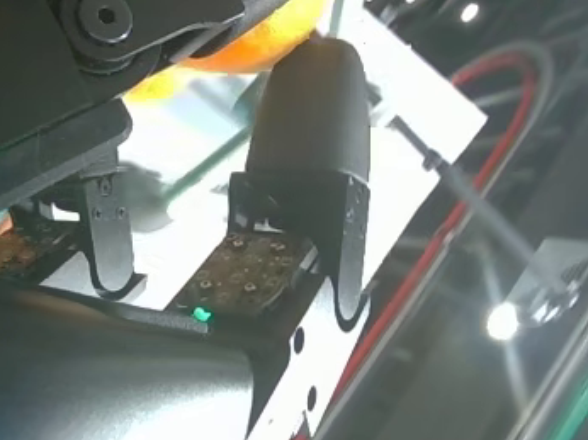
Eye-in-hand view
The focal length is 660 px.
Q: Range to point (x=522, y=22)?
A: 6.14 meters
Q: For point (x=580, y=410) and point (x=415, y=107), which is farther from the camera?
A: point (x=580, y=410)
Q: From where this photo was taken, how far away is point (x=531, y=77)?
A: 5.80 meters
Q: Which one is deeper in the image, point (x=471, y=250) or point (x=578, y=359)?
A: point (x=471, y=250)
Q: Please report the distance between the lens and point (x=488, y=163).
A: 5.53 meters
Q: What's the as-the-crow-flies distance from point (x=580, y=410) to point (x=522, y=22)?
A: 4.23 meters
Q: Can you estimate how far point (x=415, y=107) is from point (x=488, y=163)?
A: 3.50 meters
